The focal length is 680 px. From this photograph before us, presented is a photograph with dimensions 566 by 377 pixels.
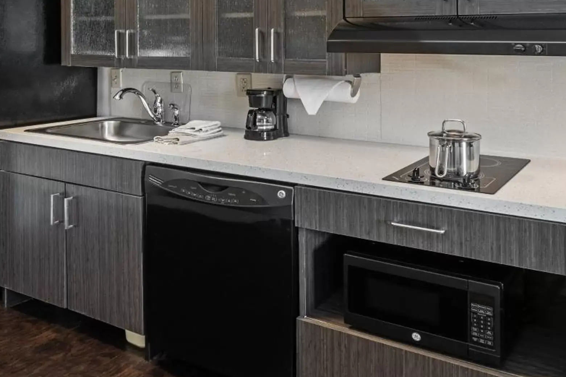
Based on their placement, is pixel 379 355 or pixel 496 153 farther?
pixel 496 153

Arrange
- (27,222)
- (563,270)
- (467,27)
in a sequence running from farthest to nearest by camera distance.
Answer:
(27,222) → (467,27) → (563,270)

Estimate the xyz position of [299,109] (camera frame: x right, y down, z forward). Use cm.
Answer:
(7, -37, 323)

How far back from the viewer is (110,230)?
290 centimetres

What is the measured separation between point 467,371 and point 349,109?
1.32 metres

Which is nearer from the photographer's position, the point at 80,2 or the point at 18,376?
the point at 18,376

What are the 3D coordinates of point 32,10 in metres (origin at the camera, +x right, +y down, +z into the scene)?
(-1.30, -0.93, 3.39)

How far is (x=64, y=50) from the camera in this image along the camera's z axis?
11.2 ft

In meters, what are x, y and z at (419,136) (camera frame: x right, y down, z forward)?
(0.57, -0.22, 2.98)

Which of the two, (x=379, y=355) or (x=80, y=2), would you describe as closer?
(x=379, y=355)

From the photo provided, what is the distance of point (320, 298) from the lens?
2552mm

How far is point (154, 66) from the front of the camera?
3164 millimetres

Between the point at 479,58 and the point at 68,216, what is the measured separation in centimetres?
187

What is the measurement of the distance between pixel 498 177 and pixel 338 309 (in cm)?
71

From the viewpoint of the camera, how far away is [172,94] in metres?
3.60

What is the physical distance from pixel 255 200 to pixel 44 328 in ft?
4.51

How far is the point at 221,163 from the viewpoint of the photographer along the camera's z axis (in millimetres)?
2543

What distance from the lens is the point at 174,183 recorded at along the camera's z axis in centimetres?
266

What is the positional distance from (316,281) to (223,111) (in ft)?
4.16

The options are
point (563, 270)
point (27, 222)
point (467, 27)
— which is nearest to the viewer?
point (563, 270)

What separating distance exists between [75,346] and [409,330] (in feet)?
4.96

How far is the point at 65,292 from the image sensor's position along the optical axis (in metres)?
3.10

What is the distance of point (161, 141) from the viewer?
3.01m
